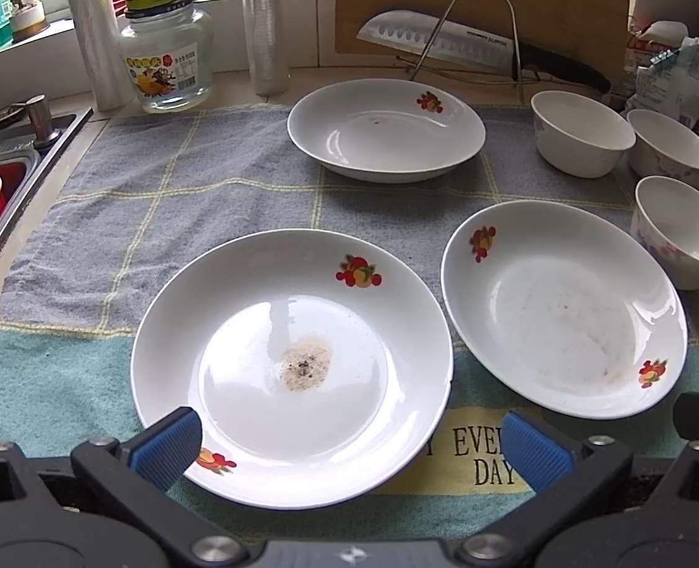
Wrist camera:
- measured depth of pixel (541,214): 33.7 centimetres
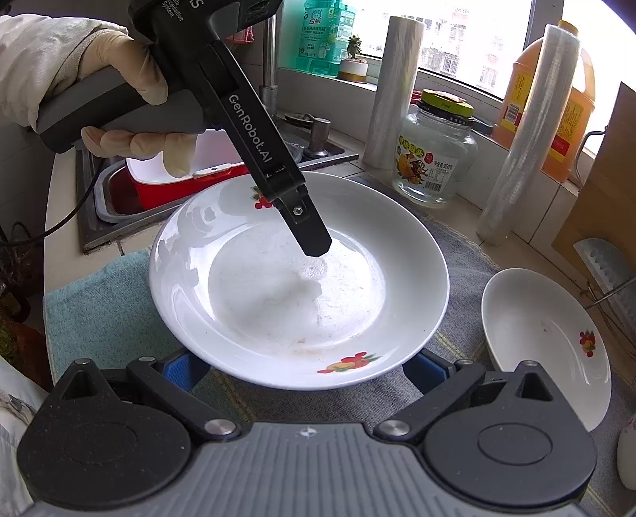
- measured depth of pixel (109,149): 14.7 centimetres
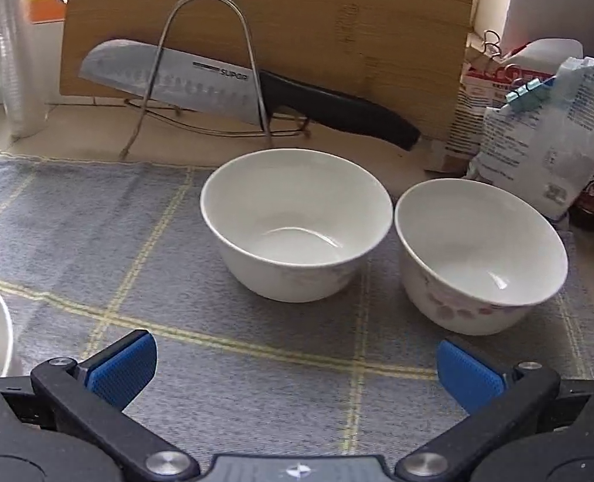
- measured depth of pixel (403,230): 25.3 centimetres
